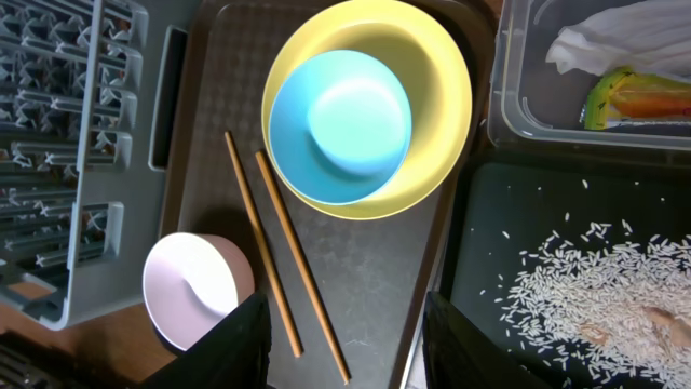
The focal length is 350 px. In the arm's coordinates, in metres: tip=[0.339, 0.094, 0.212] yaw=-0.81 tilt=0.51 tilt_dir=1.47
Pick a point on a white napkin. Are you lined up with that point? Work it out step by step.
White napkin: at (634, 36)
Going straight down, the gripper lands at: (431, 223)
Gap right in the picture ≈ 0.128 m
Gap up in the picture ≈ 0.130 m
Picture right, in the arm's axes = (cos(yaw), sin(yaw)) = (cos(-0.81), sin(-0.81)) = (0.689, -0.724)
Picture up, in the arm's axes = (-sin(yaw), cos(yaw)) = (0.724, 0.689)
Move = gap right × picture right + gap up × picture up = 0.128 × (0.689, -0.724) + 0.130 × (0.724, 0.689) = (0.182, -0.003) m
New position = tip + move = (0.339, 0.094) + (0.182, -0.003) = (0.521, 0.091) m
Length of the move = √(0.182² + (-0.003)²) = 0.182 m
Lined up (within 0.02 m)? 0.182 ≥ 0.02, so no
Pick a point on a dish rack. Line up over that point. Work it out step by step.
Dish rack: at (92, 52)
Going straight down, the gripper lands at: (431, 223)
Gap right in the picture ≈ -0.275 m
Gap up in the picture ≈ 0.145 m
Picture right, in the arm's axes = (cos(yaw), sin(yaw)) = (cos(-0.81), sin(-0.81)) = (0.689, -0.724)
Picture up, in the arm's axes = (-sin(yaw), cos(yaw)) = (0.724, 0.689)
Move = gap right × picture right + gap up × picture up = -0.275 × (0.689, -0.724) + 0.145 × (0.724, 0.689) = (-0.084, 0.299) m
New position = tip + move = (0.339, 0.094) + (-0.084, 0.299) = (0.255, 0.393) m
Length of the move = √((-0.084)² + 0.299²) = 0.311 m
Lined up already (within 0.02 m)? 0.311 ≥ 0.02, so no
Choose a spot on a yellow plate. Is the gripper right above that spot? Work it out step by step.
Yellow plate: at (384, 28)
Going straight down, the gripper lands at: (431, 223)
Gap right in the picture ≈ -0.040 m
Gap up in the picture ≈ 0.165 m
Picture right, in the arm's axes = (cos(yaw), sin(yaw)) = (cos(-0.81), sin(-0.81)) = (0.689, -0.724)
Picture up, in the arm's axes = (-sin(yaw), cos(yaw)) = (0.724, 0.689)
Move = gap right × picture right + gap up × picture up = -0.040 × (0.689, -0.724) + 0.165 × (0.724, 0.689) = (0.092, 0.143) m
New position = tip + move = (0.339, 0.094) + (0.092, 0.143) = (0.431, 0.237) m
Length of the move = √(0.092² + 0.143²) = 0.170 m
Lined up (within 0.02 m)? 0.170 ≥ 0.02, so no
